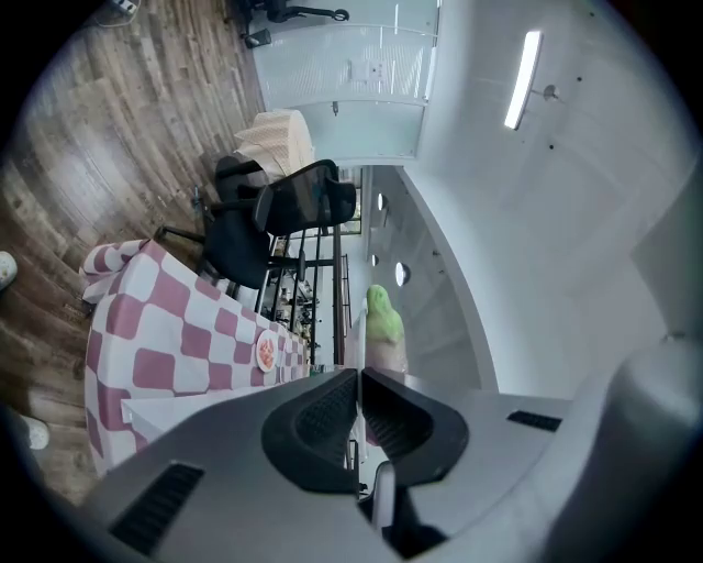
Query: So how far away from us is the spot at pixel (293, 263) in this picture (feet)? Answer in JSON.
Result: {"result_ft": 3.6}
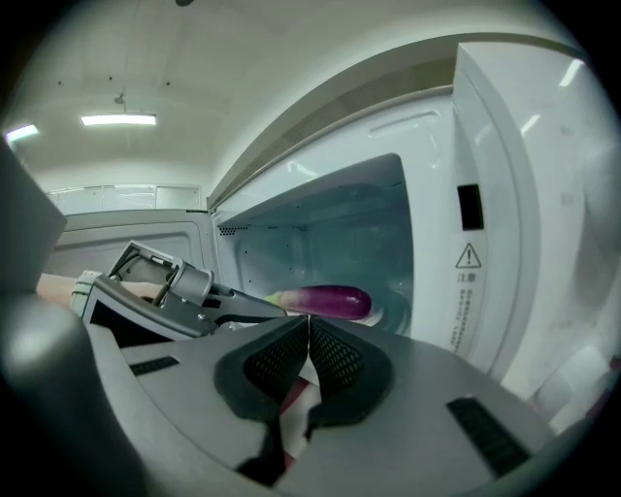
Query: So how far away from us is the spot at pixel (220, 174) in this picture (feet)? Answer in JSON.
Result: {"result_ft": 7.2}
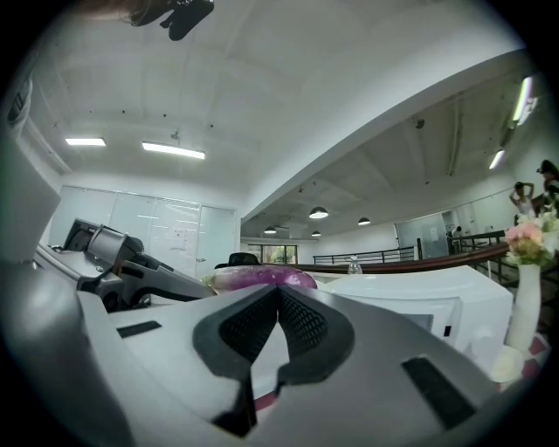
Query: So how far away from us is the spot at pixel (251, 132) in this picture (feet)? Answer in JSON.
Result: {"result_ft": 8.2}
